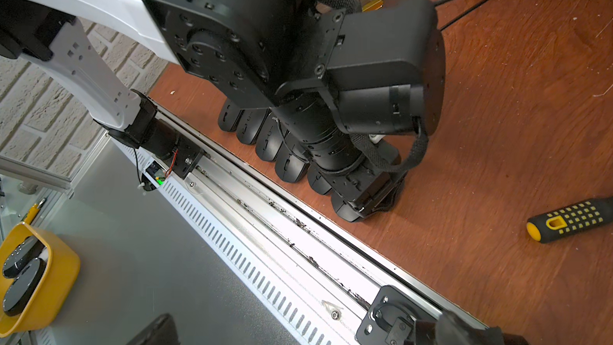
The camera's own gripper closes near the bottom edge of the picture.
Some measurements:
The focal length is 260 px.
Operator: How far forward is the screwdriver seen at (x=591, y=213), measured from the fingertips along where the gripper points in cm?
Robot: Roughly 14.7cm
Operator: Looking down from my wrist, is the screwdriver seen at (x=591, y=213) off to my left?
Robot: No
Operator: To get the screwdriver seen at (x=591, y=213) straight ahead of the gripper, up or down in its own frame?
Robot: Down
